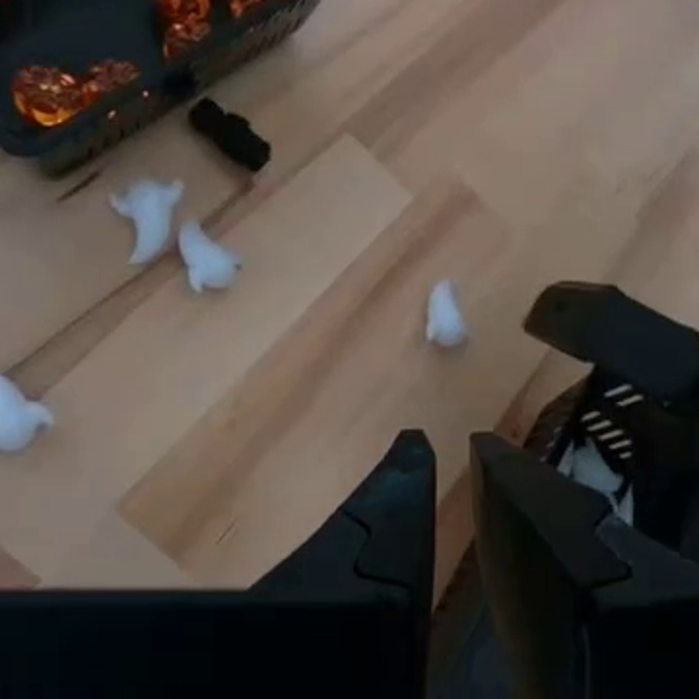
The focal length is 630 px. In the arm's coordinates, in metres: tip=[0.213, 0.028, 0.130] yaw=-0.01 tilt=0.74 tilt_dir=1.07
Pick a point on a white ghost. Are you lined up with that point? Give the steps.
White ghost: pixel (14, 416)
Going straight down, the gripper lands at: (284, 507)
Error right in the picture ≈ -0.090 m
Error up in the picture ≈ 0.025 m
Picture right, in the arm's axes = (cos(yaw), sin(yaw)) = (cos(-0.01), sin(-0.01)) = (1.000, -0.010)
Picture up, in the arm's axes = (-sin(yaw), cos(yaw)) = (0.010, 1.000)
Move = error right × picture right + error up × picture up = -0.090 × (1.000, -0.010) + 0.025 × (0.010, 1.000) = (-0.090, 0.026) m
Target = tip + move = (0.213, 0.028) + (-0.090, 0.026) = (0.123, 0.054) m
Distance to move = √((-0.090)² + 0.026²) = 0.094 m
Lined up (within 0.02 m)? 0.094 ≥ 0.02, so no
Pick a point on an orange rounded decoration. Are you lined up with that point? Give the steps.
Orange rounded decoration: pixel (47, 98)
Going straight down, the gripper lands at: (284, 507)
Error right in the picture ≈ -0.095 m
Error up in the picture ≈ 0.138 m
Picture right, in the arm's axes = (cos(yaw), sin(yaw)) = (cos(-0.01), sin(-0.01)) = (1.000, -0.010)
Picture up, in the arm's axes = (-sin(yaw), cos(yaw)) = (0.010, 1.000)
Move = error right × picture right + error up × picture up = -0.095 × (1.000, -0.010) + 0.138 × (0.010, 1.000) = (-0.094, 0.139) m
Target = tip + move = (0.213, 0.028) + (-0.094, 0.139) = (0.119, 0.167) m
Distance to move = √((-0.094)² + 0.139²) = 0.168 m
Lined up (within 0.02 m)? 0.168 ≥ 0.02, so no
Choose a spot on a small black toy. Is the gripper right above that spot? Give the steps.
Small black toy: pixel (220, 125)
Going straight down, the gripper lands at: (284, 507)
Error right in the picture ≈ -0.036 m
Error up in the picture ≈ 0.144 m
Picture right, in the arm's axes = (cos(yaw), sin(yaw)) = (cos(-0.01), sin(-0.01)) = (1.000, -0.010)
Picture up, in the arm's axes = (-sin(yaw), cos(yaw)) = (0.010, 1.000)
Move = error right × picture right + error up × picture up = -0.036 × (1.000, -0.010) + 0.144 × (0.010, 1.000) = (-0.035, 0.144) m
Target = tip + move = (0.213, 0.028) + (-0.035, 0.144) = (0.178, 0.172) m
Distance to move = √((-0.035)² + 0.144²) = 0.148 m
Lined up (within 0.02 m)? 0.148 ≥ 0.02, so no
